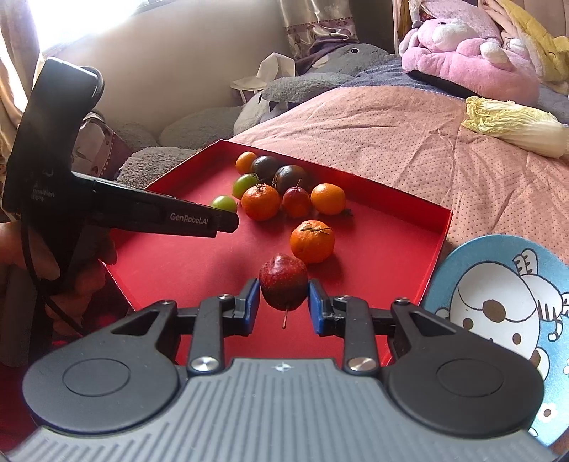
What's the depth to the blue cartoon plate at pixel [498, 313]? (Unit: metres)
around 0.166 m
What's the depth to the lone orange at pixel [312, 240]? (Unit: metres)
around 0.221 m
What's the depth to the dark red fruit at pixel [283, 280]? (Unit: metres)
around 0.130 m
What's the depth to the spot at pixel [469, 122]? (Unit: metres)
around 0.356 m
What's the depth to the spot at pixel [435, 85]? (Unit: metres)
around 0.478 m
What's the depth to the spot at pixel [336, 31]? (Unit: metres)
around 1.159 m
